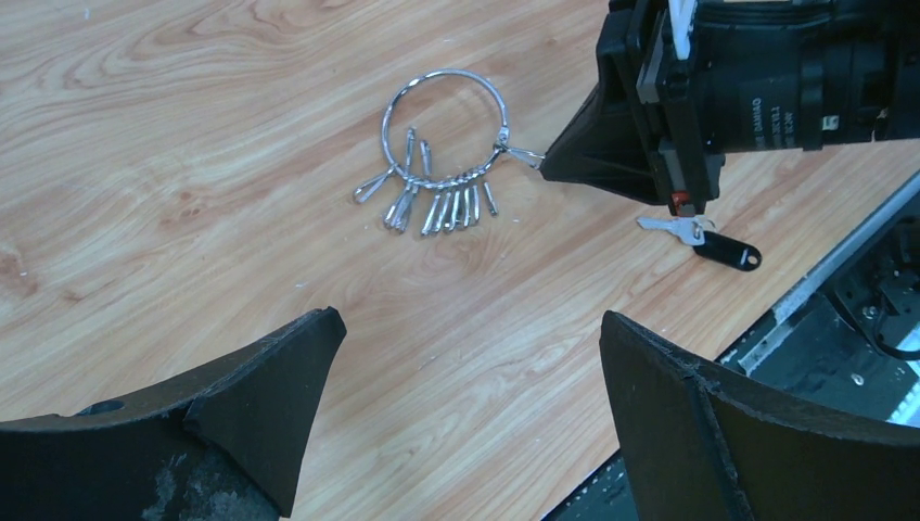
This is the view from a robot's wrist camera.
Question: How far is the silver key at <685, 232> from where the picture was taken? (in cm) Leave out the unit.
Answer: 34.4

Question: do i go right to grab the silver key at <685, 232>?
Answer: yes

